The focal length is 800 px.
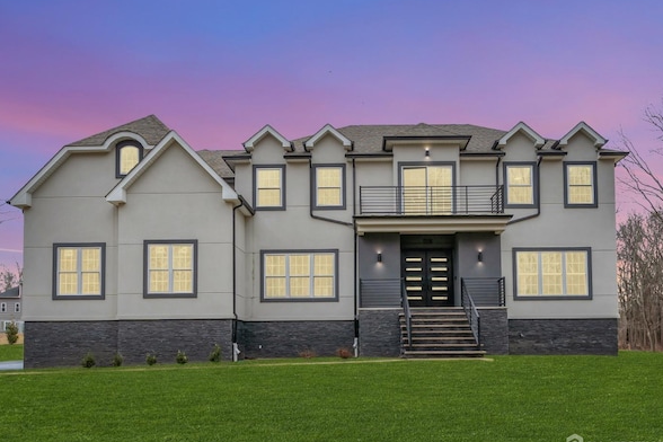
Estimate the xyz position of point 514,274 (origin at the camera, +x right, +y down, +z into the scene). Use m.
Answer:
(6.32, 1.85, 27.73)

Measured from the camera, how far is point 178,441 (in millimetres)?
11648

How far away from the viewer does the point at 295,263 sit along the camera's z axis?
28.0 meters

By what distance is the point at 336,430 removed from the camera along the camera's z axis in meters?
12.2

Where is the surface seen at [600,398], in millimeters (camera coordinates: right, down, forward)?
(4935, 3259, 14732)

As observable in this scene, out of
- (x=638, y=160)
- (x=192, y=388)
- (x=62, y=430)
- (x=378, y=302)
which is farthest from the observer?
(x=378, y=302)

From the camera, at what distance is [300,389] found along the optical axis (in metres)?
16.1

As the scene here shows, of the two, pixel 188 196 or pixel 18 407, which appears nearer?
pixel 18 407

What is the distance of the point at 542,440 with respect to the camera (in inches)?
447

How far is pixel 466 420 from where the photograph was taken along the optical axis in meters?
12.9

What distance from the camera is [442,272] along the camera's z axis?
28519 millimetres

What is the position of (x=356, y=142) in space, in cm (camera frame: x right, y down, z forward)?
(93, -287, 2938)

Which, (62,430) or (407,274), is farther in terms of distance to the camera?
(407,274)

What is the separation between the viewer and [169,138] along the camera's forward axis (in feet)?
83.3

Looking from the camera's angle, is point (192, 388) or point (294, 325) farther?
point (294, 325)

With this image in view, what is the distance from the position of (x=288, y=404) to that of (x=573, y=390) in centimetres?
563

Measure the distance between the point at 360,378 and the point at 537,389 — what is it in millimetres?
3894

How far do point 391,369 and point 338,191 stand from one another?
10127mm

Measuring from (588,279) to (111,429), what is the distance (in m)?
19.5

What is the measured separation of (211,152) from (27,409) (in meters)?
18.3

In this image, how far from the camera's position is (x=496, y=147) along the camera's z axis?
28090mm

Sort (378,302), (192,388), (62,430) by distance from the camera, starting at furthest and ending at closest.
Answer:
(378,302) > (192,388) > (62,430)

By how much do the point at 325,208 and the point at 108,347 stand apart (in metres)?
8.65
